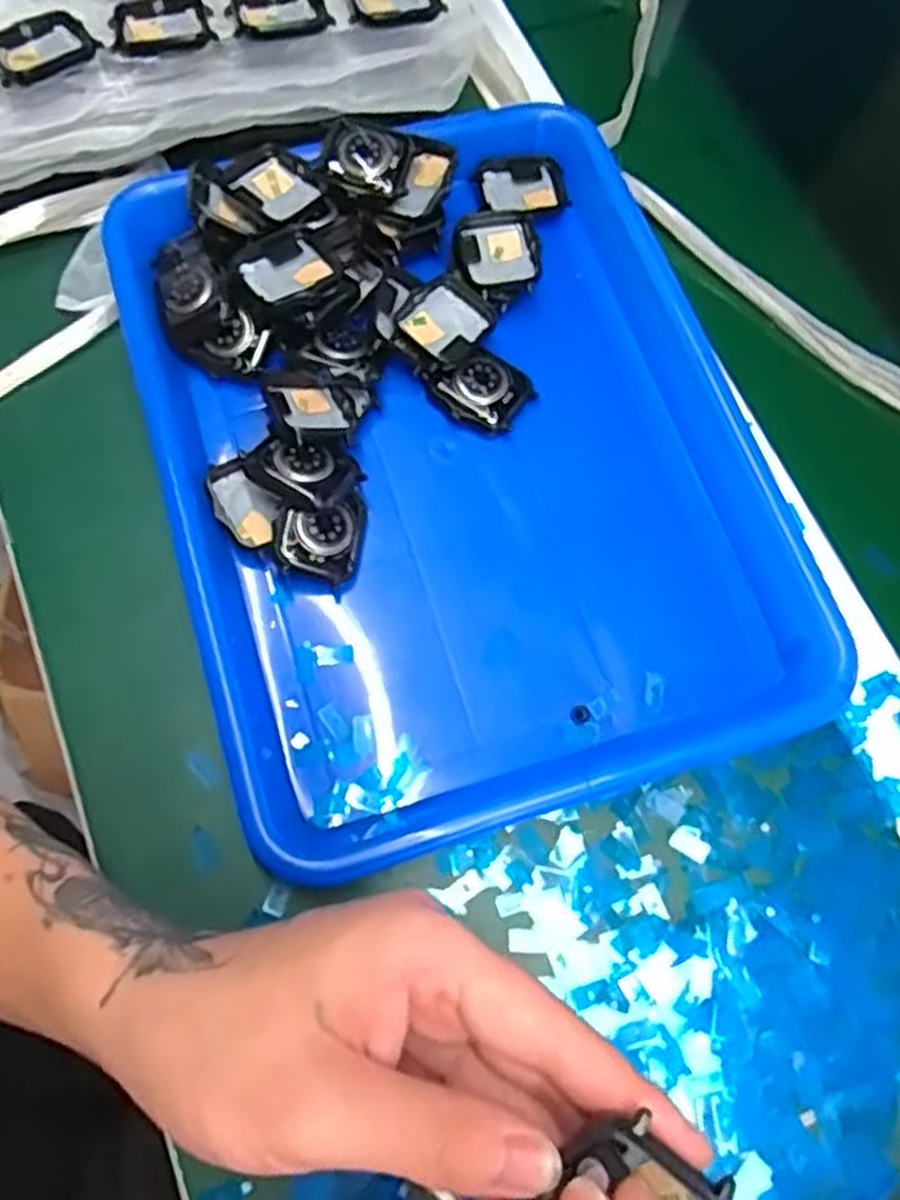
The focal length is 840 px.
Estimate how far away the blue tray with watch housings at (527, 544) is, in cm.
37.1
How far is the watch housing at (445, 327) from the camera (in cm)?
38.7
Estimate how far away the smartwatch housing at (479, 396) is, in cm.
38.6
